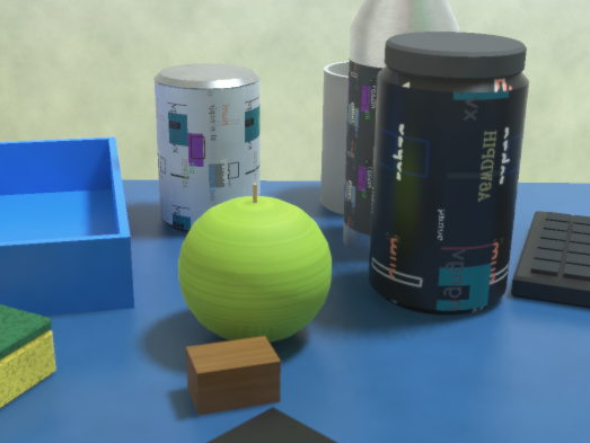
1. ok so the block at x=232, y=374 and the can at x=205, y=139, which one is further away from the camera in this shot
The can.
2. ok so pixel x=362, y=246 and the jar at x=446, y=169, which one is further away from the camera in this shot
Pixel x=362, y=246.
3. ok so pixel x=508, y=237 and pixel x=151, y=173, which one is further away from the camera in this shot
Pixel x=151, y=173.
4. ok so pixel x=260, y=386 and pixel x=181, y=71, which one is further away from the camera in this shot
Pixel x=181, y=71.
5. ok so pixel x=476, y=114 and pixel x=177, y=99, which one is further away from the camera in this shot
Pixel x=177, y=99.
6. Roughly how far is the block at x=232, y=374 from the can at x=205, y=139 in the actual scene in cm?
~23.2 cm.
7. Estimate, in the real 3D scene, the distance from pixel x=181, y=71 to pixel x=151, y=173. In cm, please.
~49.9 cm.
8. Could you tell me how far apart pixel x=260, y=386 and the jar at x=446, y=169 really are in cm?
~15.6 cm.
